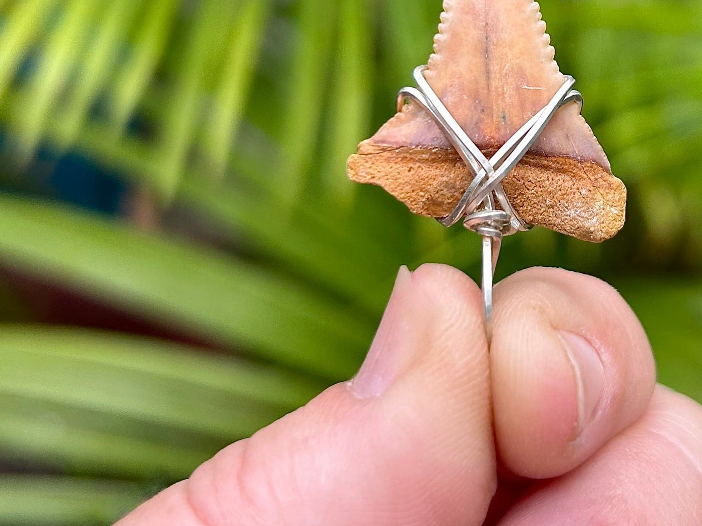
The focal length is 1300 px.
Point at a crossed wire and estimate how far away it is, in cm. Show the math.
Location: (488, 172)
Opposite edges: (422, 66), (490, 336)
Apparent size = √((490 - 422)² + (336 - 66)²) = 278 px
Real size ≈ 2.8 cm
Depth = focal length · real size / apparent size = 1300 · 2.8 / 278 = 13.1 cm
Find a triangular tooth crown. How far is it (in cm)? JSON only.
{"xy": [491, 57], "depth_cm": 13.0}
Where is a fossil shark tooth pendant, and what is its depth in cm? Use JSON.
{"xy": [495, 116], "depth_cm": 13.0}
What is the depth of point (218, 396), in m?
0.169
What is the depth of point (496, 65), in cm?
13.0
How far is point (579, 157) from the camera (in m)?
0.132
